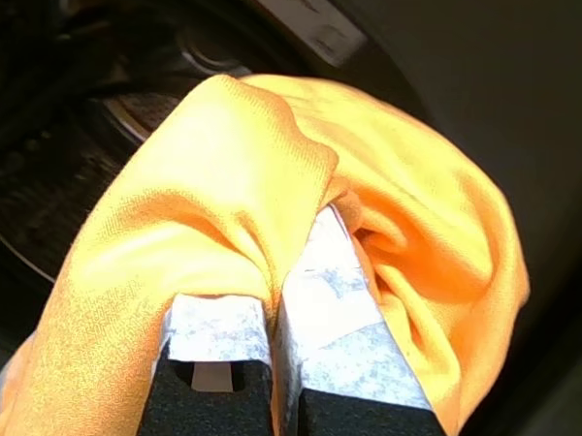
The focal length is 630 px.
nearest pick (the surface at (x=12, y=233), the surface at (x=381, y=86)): the surface at (x=381, y=86)
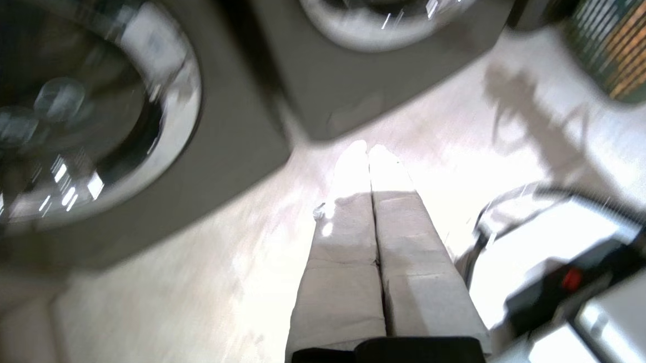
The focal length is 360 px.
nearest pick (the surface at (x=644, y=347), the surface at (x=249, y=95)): the surface at (x=644, y=347)
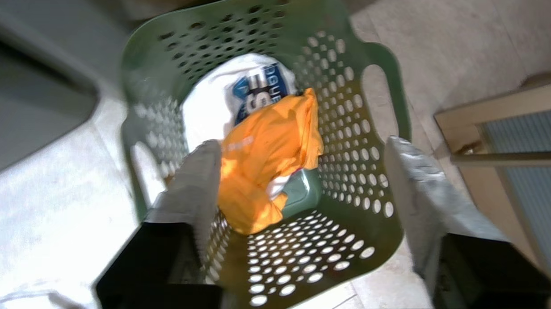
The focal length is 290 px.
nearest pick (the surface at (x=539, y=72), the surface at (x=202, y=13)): the surface at (x=202, y=13)
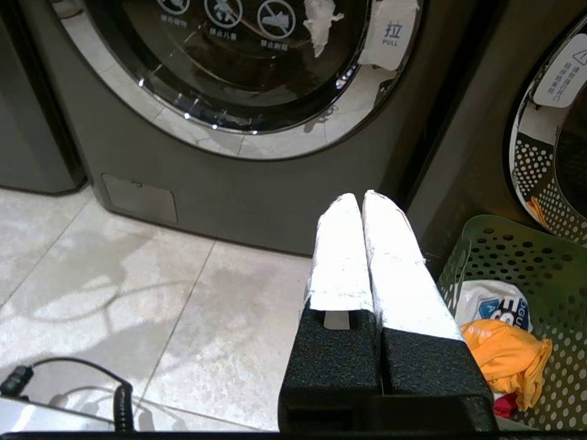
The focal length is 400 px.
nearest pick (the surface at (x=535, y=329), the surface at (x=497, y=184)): the surface at (x=497, y=184)
